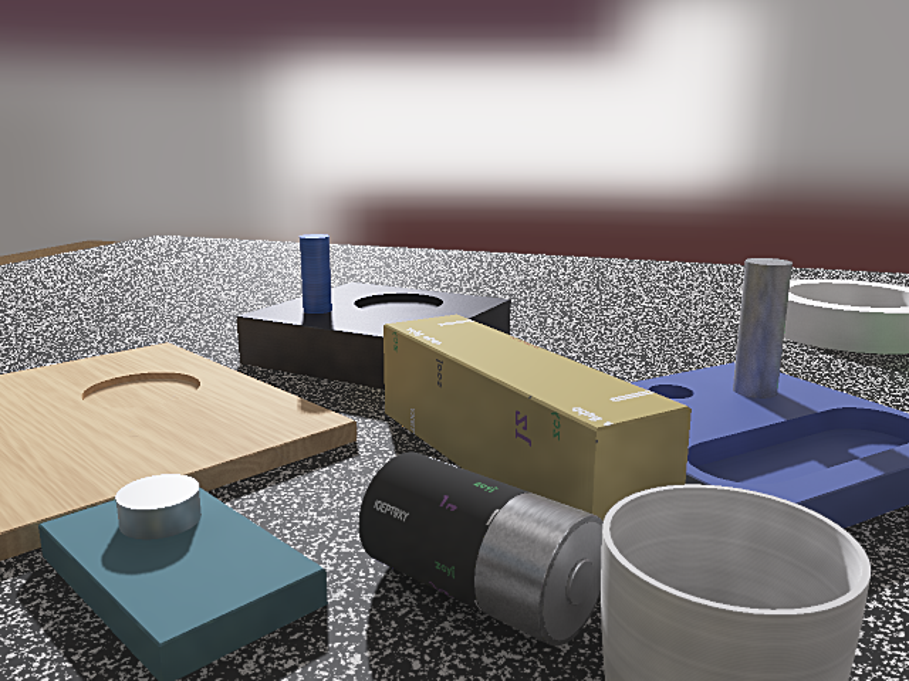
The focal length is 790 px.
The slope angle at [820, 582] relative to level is 87 deg.
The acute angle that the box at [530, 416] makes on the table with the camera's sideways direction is 60 deg.
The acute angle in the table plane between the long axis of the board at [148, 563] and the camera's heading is 45 deg.
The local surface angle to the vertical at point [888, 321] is 0 deg.
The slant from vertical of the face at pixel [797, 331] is 0 deg.
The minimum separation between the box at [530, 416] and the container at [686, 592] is 3.7 centimetres.
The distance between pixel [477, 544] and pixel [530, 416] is 6.5 centimetres.
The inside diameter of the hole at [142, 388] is 5.1 centimetres.
